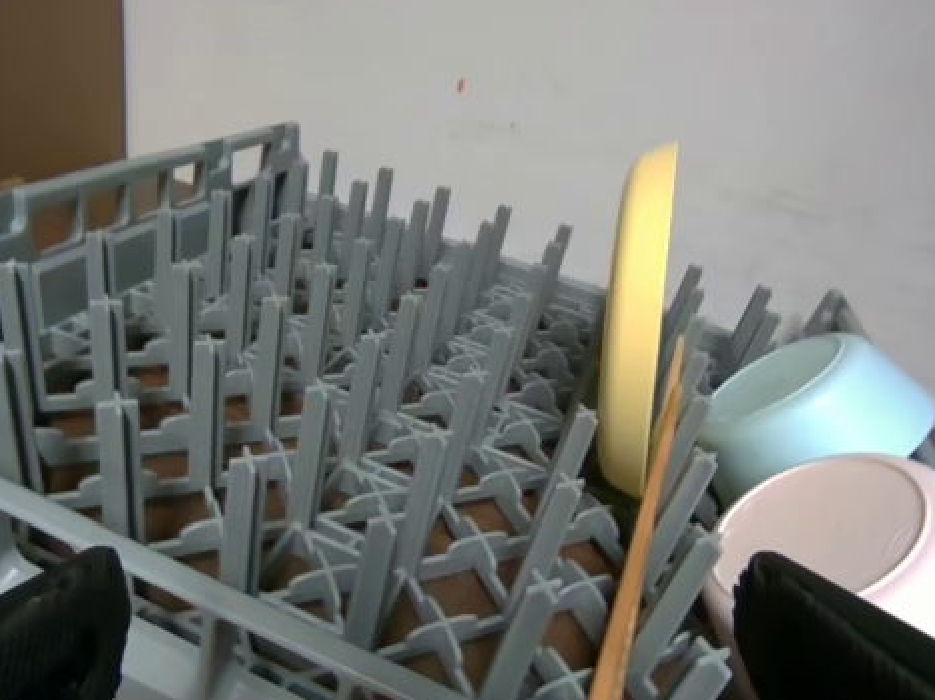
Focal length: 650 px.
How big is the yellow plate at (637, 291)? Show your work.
Real size ≈ 15.1 cm
Edge pixels: (616, 486), (649, 153)
Size in the image = √((649 - 616)² + (486 - 153)²) = 335 px
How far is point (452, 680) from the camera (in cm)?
25.2
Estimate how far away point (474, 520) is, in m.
0.338
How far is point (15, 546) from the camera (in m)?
0.190
